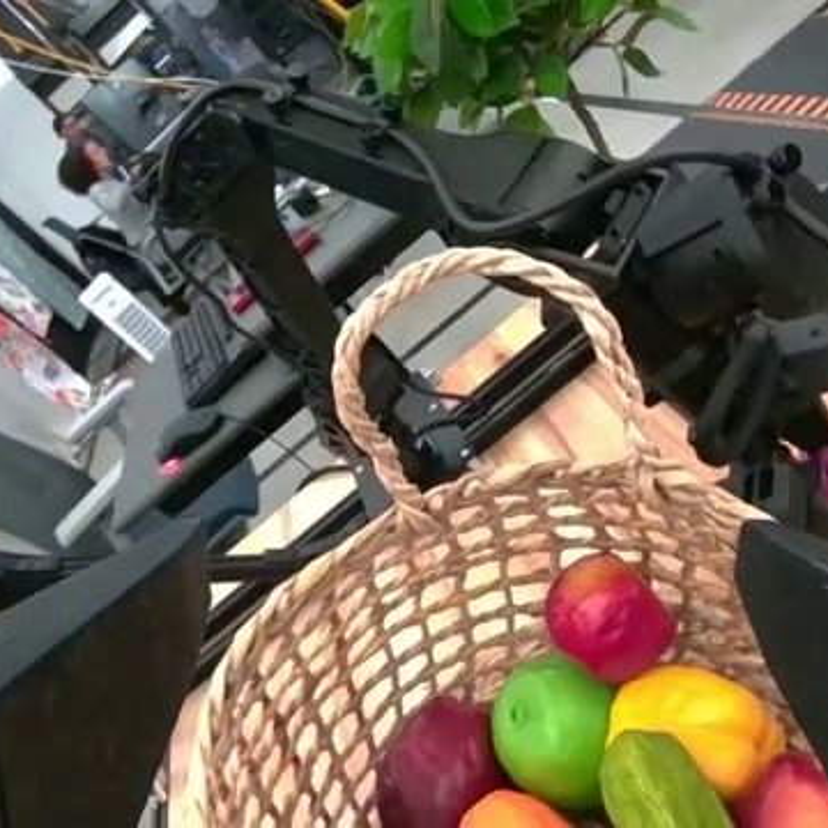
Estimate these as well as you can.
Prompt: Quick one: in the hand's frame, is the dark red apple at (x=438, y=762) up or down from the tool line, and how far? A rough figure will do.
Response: Move the gripper 26 cm down.

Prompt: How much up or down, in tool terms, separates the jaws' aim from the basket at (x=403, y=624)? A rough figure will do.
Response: 20 cm down relative to the gripper axis.

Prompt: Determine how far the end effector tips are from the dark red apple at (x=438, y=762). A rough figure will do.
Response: Distance is 33 cm.

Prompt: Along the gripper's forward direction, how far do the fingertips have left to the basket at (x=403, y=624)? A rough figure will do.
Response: 26 cm ahead.

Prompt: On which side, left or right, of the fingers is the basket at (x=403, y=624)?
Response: Looks like left.

